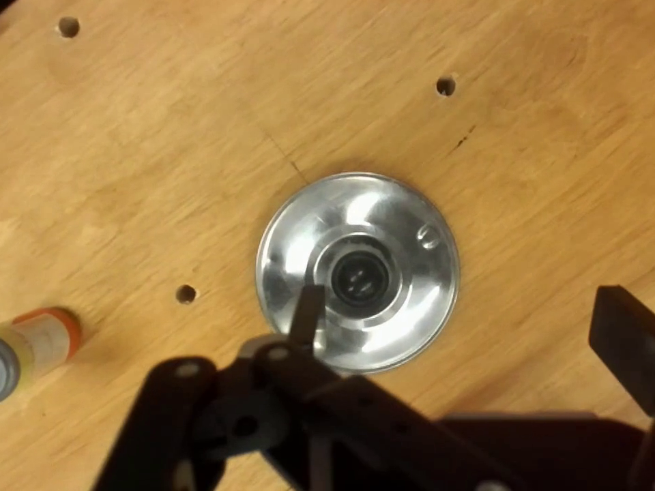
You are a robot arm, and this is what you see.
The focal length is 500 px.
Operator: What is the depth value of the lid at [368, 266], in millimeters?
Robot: It's 226mm away.
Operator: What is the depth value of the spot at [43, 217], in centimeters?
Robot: Maybe 24.9cm.
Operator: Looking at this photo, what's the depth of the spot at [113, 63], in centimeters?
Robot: 24.2cm or so.
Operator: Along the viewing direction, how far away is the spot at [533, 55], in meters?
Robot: I'd estimate 0.230m.
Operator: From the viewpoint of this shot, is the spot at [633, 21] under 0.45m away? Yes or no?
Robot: Yes.
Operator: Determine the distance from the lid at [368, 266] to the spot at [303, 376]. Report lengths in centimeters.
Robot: Around 12.4cm.
